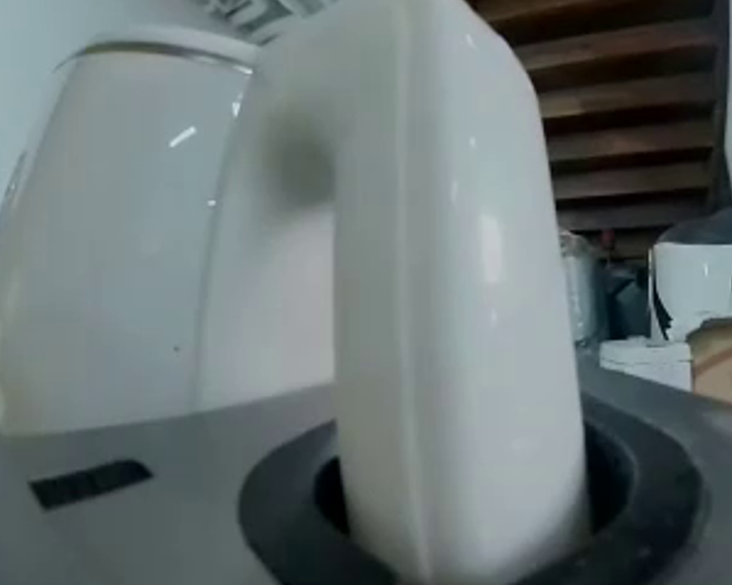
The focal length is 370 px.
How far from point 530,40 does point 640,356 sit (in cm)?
159.7

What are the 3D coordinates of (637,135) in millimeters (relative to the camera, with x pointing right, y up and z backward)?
(1418, 780, -1473)

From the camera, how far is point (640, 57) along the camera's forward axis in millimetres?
1139

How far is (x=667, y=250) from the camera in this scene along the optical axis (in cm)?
98.9

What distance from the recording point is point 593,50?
4.043ft

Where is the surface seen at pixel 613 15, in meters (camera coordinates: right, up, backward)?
(1.071, 1.226, -1.095)

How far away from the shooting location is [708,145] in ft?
4.104

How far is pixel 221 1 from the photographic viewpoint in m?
1.779

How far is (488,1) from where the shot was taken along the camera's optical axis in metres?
1.345

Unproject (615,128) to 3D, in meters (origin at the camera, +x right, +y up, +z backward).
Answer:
(1.325, 0.844, -1.541)

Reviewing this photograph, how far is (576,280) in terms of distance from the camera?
120.0cm

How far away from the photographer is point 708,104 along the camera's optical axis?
1108 mm

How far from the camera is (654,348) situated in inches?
28.27

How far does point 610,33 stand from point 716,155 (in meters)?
0.907
